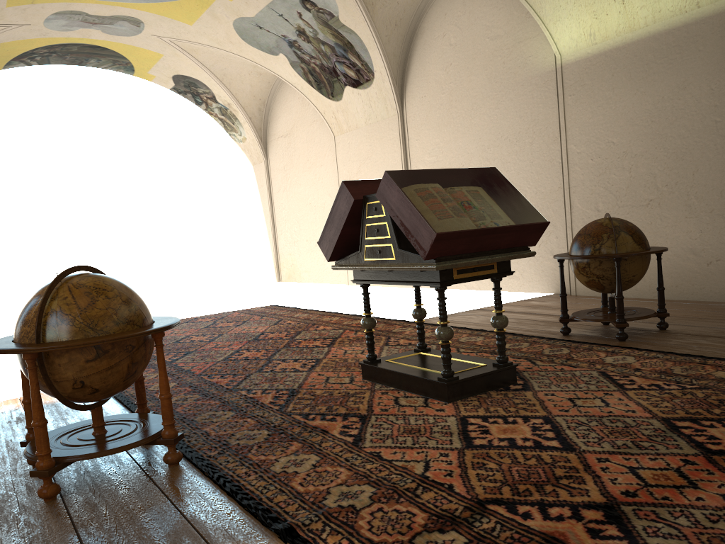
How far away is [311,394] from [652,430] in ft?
9.68

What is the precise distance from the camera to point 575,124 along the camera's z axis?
10.8 m

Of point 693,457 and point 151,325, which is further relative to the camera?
point 151,325

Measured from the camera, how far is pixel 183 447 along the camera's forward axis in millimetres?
4665

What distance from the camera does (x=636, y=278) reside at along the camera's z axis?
7.23 meters

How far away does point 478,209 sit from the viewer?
203 inches

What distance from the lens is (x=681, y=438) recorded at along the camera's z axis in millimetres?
3926

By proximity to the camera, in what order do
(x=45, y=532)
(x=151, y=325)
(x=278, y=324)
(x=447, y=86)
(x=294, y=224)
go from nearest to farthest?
(x=45, y=532) → (x=151, y=325) → (x=278, y=324) → (x=447, y=86) → (x=294, y=224)

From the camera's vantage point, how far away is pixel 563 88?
10.9 meters

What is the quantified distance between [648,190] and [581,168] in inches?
52.1

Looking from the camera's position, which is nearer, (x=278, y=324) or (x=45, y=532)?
(x=45, y=532)

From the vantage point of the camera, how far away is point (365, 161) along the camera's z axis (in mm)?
16378

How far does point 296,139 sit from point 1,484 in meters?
16.4

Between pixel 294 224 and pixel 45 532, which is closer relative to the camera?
pixel 45 532

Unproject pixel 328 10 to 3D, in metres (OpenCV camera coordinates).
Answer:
(-0.74, -6.03, 13.85)

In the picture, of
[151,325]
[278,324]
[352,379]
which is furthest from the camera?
[278,324]

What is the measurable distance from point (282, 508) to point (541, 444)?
1720 mm

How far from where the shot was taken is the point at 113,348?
411 centimetres

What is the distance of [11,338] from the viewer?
14.3 ft

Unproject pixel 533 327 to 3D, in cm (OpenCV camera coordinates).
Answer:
(229, 58, 842)

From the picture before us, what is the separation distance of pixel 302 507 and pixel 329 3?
493 inches

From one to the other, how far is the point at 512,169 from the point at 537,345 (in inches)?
236

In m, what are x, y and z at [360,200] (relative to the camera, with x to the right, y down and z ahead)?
(-0.02, -0.75, 5.64)
